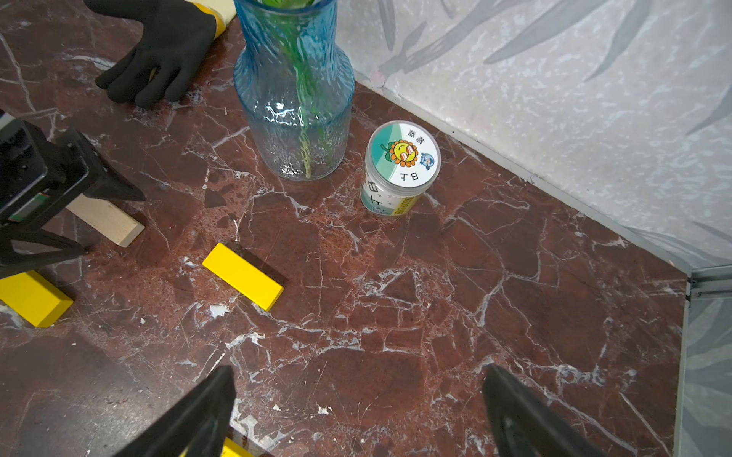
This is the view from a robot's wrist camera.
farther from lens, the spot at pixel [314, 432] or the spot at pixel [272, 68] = the spot at pixel [314, 432]
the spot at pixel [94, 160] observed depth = 23.2 cm
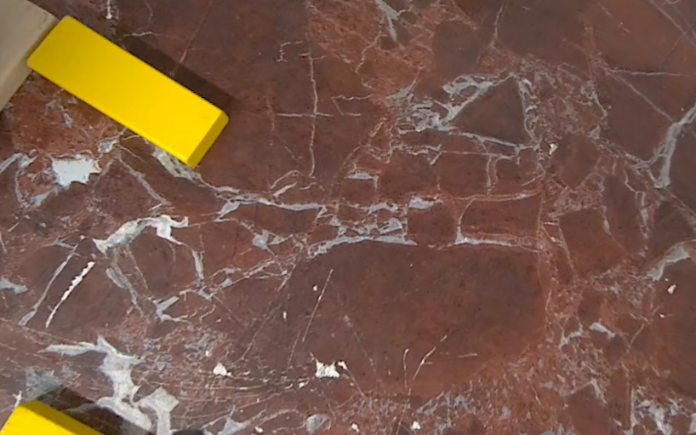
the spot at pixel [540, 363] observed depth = 31.0 cm
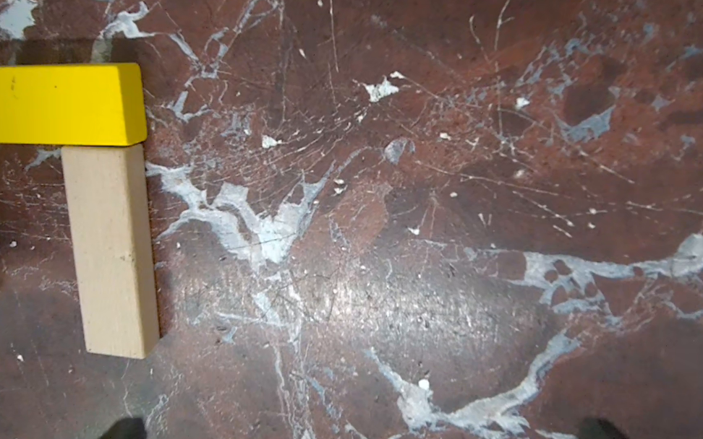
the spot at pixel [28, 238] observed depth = 23.6 cm
